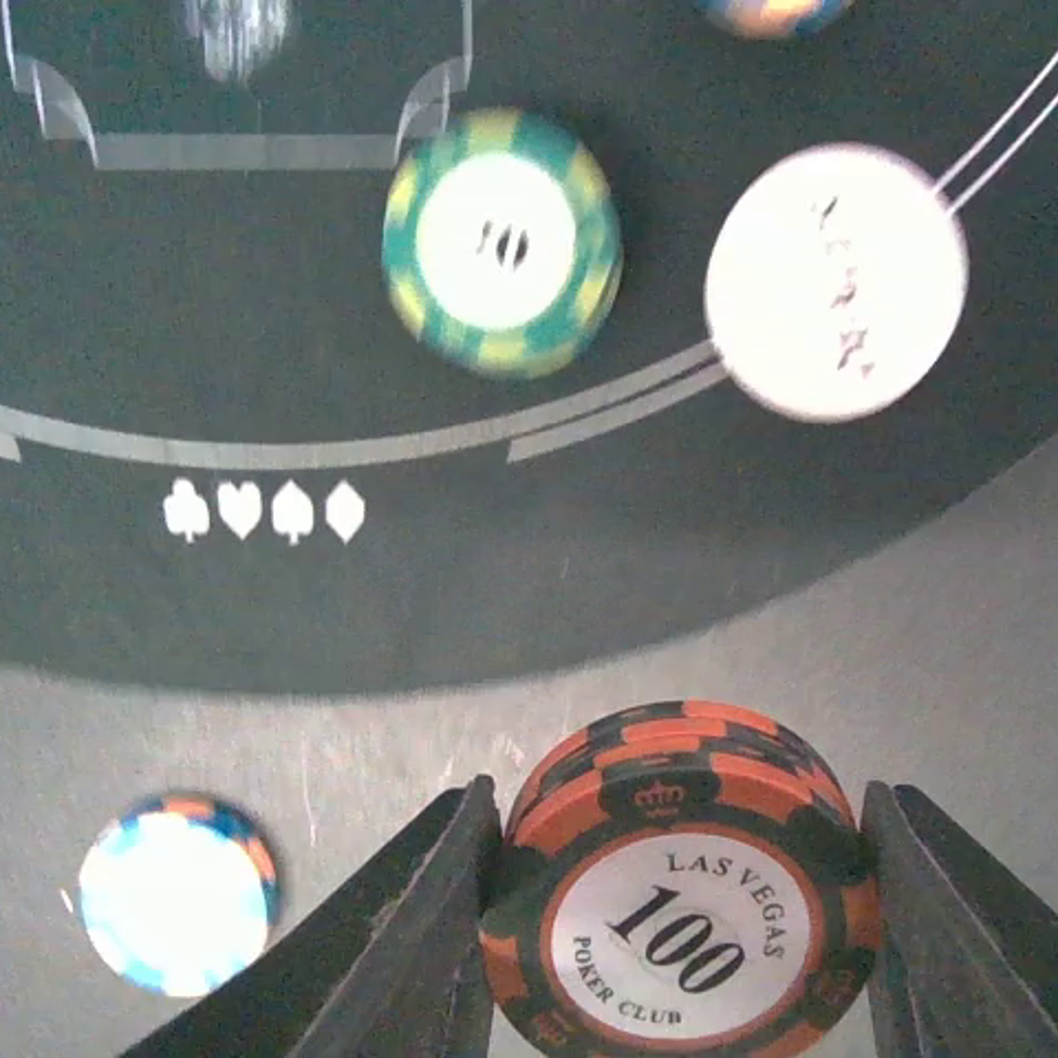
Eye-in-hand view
Suppose the blue-white chip seen at (175,876) gets bumped leftward in the photo. Does that move it toward the centre?
[a] no
[b] yes
=> [a] no
Would a coin placed midway between the green chip seen at (499,214) and the blue-white chip seen at (175,876) be on the left of the blue-white chip seen at (175,876) in the photo?
[a] yes
[b] no
=> [b] no
